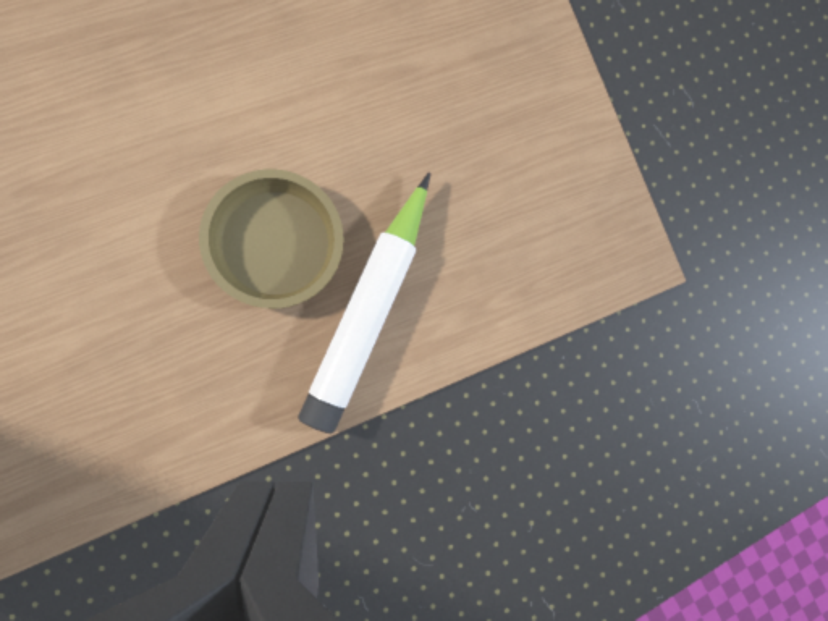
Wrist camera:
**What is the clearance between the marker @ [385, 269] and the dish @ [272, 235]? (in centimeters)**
Roughly 1.2 centimetres.

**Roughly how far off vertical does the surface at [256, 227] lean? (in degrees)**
Roughly 90°.

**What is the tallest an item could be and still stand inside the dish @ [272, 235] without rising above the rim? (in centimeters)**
Roughly 1.2 centimetres.

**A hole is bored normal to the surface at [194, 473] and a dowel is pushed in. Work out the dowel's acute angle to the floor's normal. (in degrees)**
Roughly 0°.

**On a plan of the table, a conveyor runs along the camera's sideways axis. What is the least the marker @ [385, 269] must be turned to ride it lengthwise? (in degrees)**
Roughly 66°.

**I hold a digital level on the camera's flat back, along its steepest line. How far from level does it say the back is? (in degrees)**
Roughly 8°.

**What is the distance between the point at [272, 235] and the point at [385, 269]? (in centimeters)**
Roughly 5.8 centimetres.

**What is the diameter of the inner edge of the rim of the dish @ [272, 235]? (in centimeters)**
Roughly 5.6 centimetres.

